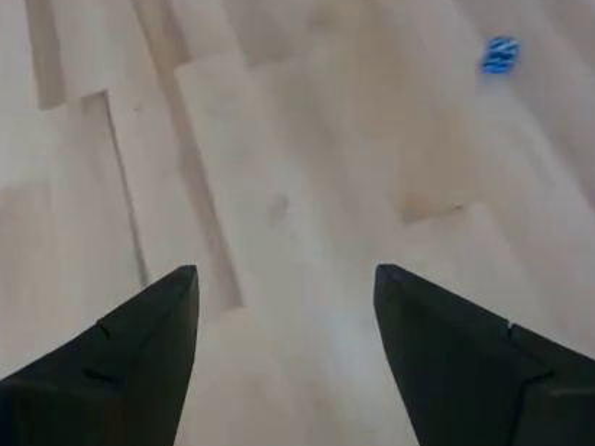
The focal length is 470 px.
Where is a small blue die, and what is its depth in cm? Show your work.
Pixel: (501, 52)
Edges: (501, 36), (501, 74)
Size in the image = 74 − 36 = 38 px
Real size ≈ 2.0 cm
Distance = focal length × real size / size in the image = 470 × 2.0 / 38 = 24.7 cm
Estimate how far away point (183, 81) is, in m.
0.286
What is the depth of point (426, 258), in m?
0.228
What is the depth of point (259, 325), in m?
0.224
